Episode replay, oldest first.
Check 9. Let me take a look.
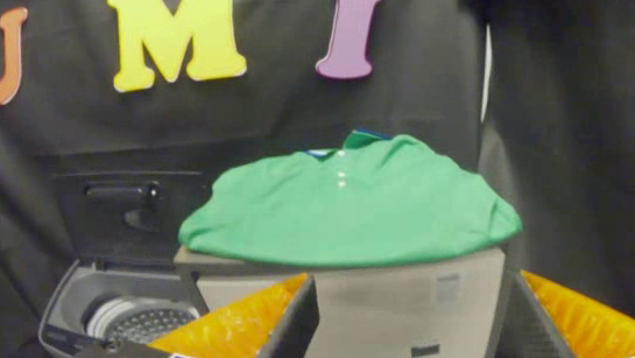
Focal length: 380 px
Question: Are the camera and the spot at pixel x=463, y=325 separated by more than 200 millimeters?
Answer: yes

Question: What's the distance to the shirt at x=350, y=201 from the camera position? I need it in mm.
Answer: 455 millimeters

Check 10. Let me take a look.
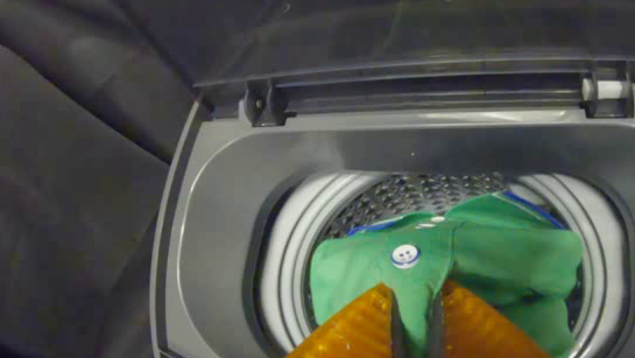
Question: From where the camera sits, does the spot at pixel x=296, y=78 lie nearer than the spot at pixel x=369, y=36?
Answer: no

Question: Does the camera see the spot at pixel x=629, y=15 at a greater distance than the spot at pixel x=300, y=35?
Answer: no

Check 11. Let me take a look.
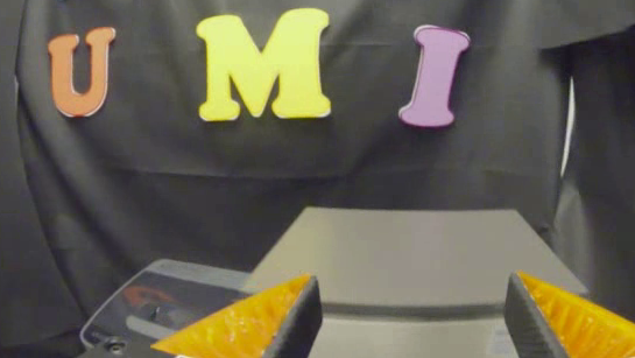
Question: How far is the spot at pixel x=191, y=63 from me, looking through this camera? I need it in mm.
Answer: 941 millimeters

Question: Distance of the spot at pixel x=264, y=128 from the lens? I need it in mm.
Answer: 964 millimeters

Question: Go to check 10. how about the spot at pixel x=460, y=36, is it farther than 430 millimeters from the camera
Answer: no

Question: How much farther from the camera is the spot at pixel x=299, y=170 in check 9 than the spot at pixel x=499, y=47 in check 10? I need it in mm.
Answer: 362 millimeters

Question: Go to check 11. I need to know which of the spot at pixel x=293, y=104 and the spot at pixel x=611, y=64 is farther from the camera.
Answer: the spot at pixel x=293, y=104

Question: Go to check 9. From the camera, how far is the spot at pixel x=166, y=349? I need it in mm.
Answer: 102 millimeters

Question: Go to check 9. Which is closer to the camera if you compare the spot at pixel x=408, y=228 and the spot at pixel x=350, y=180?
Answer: the spot at pixel x=408, y=228

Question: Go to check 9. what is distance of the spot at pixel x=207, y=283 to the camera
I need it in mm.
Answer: 387 millimeters

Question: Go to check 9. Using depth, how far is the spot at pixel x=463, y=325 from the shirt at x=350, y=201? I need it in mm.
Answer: 231 millimeters

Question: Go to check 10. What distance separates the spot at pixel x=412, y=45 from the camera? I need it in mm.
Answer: 193 millimeters

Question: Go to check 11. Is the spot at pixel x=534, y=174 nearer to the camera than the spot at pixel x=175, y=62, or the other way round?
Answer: the spot at pixel x=534, y=174

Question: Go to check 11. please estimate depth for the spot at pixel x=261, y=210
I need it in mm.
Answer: 1032 millimeters

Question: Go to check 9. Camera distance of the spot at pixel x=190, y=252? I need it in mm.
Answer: 397 millimeters

